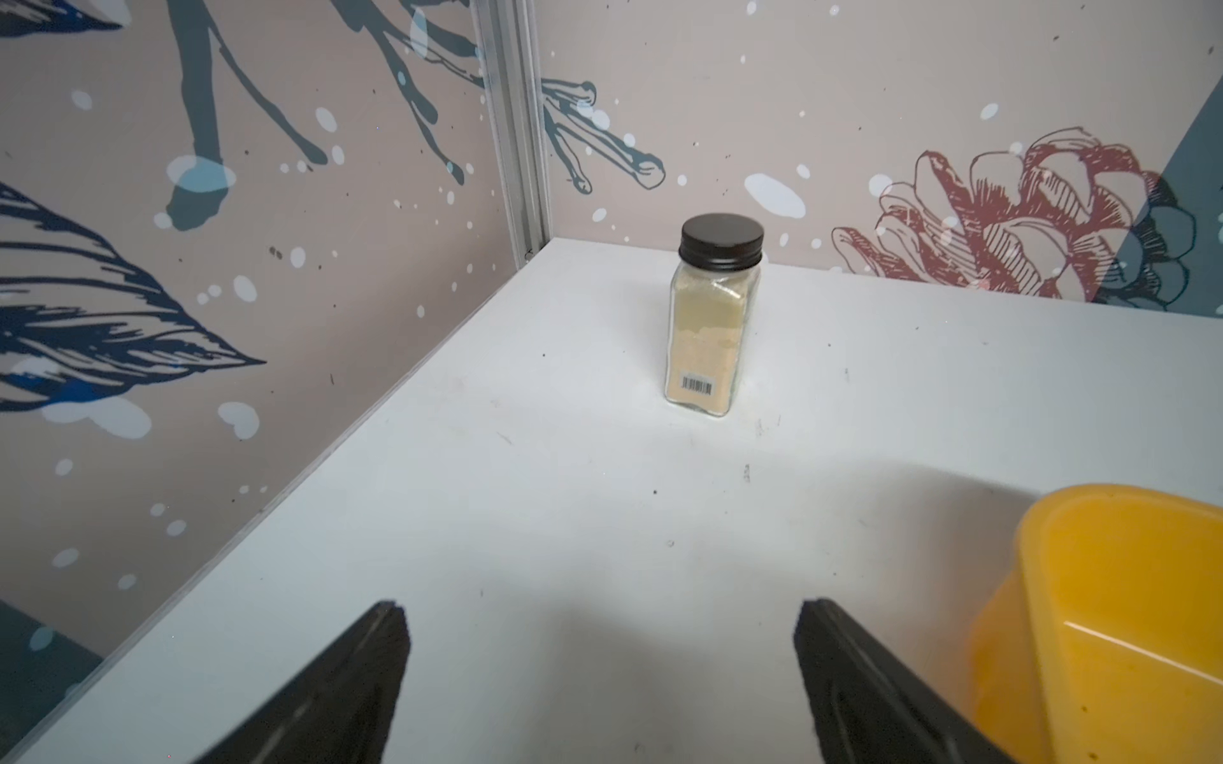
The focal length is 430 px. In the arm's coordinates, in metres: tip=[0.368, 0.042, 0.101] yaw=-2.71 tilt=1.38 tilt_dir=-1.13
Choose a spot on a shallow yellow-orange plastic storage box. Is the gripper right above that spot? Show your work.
Shallow yellow-orange plastic storage box: at (1097, 632)
Spot straight below the gripper: (613, 746)
Gap right in the image ~ 0.188 m
Gap up in the image ~ 0.028 m
Image right, in the arm's axes = (cos(yaw), sin(yaw)) = (cos(-2.71), sin(-2.71)) = (-0.908, -0.418)
Image up, in the arm's axes = (-sin(yaw), cos(yaw)) = (0.418, -0.908)
Move = gap right * image right + gap up * image up = 0.188 * (-0.908, -0.418) + 0.028 * (0.418, -0.908) = (-0.159, -0.104) m
New position = tip + move = (0.368, 0.042) + (-0.159, -0.104) = (0.209, -0.062) m
Distance to move = sqrt((-0.159)**2 + (-0.104)**2) = 0.190 m
Lined up (within 0.02 m)? 0.190 >= 0.02, so no
